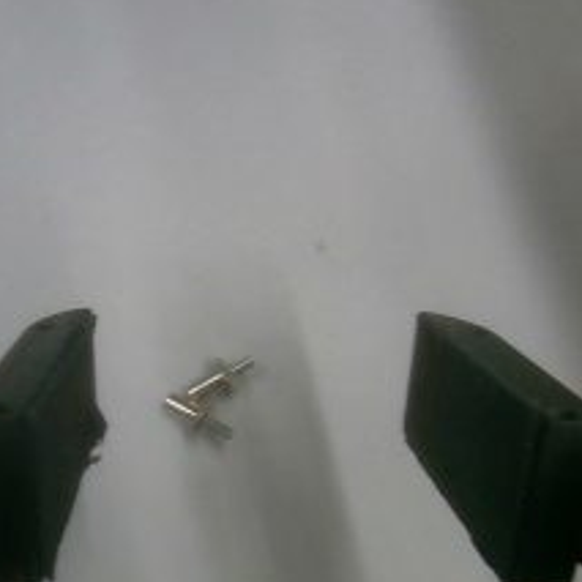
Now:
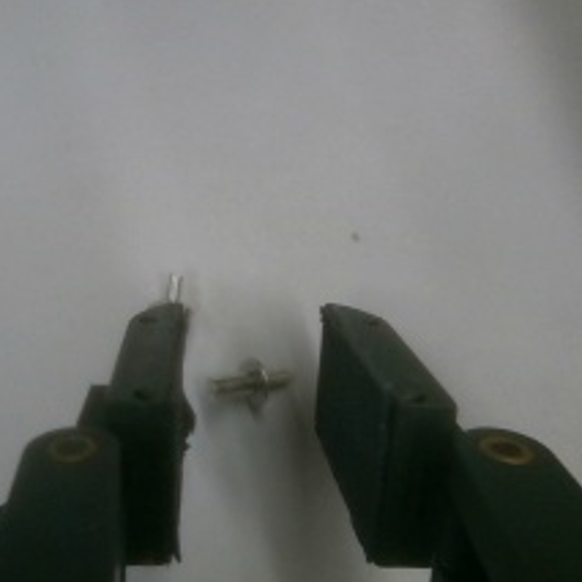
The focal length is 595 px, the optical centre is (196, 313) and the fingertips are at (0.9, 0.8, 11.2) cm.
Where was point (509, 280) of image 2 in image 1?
[439, 290]
